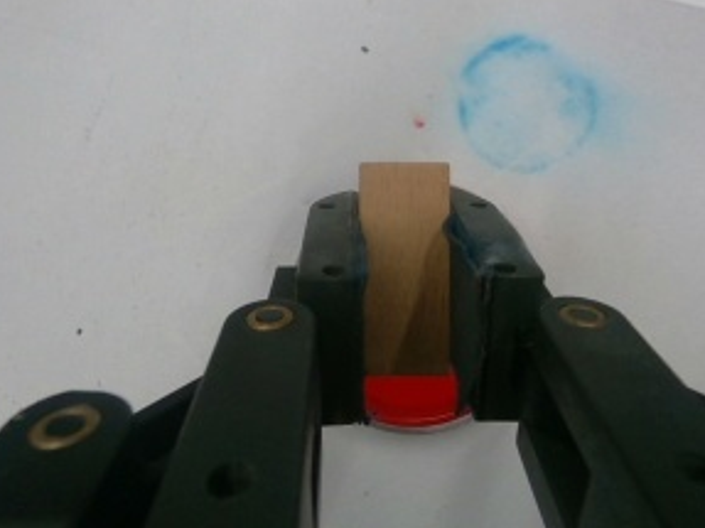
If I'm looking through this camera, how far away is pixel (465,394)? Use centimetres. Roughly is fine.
I'd say 9cm.
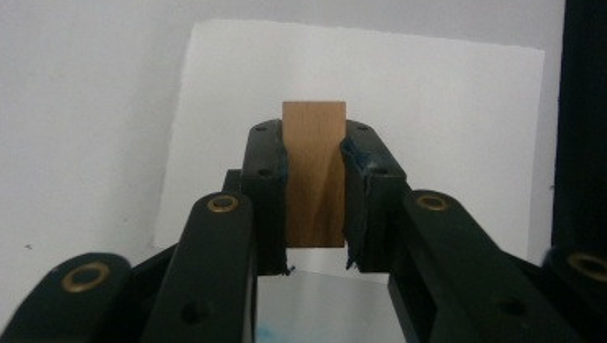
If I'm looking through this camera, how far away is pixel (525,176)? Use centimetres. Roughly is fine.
I'd say 14cm.
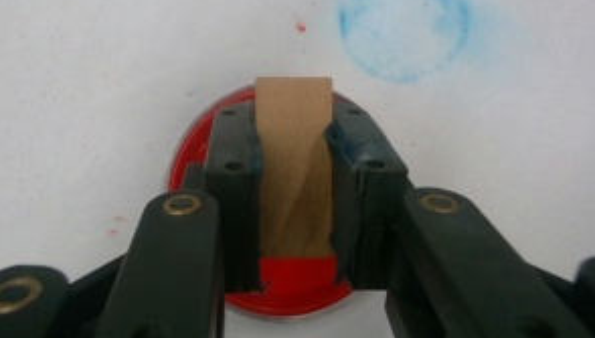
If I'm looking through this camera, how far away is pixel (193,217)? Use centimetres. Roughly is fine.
I'd say 7cm.
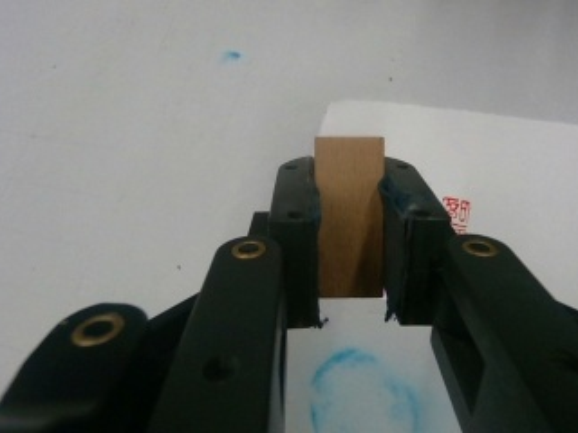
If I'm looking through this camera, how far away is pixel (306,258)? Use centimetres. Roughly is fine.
I'd say 8cm.
